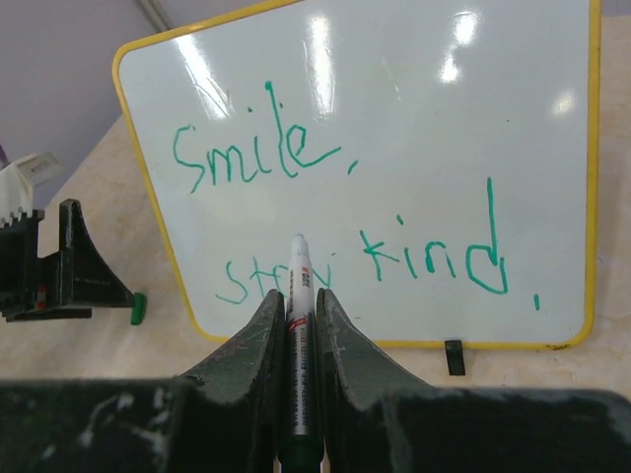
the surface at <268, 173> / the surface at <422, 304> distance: 160 millimetres
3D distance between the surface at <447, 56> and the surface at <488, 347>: 217 millimetres
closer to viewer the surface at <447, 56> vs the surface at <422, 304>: the surface at <447, 56>
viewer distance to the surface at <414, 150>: 297 millimetres
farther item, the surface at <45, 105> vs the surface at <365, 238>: the surface at <45, 105>
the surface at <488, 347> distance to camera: 332 millimetres
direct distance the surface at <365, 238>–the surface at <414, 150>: 78 millimetres
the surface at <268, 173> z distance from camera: 343 millimetres
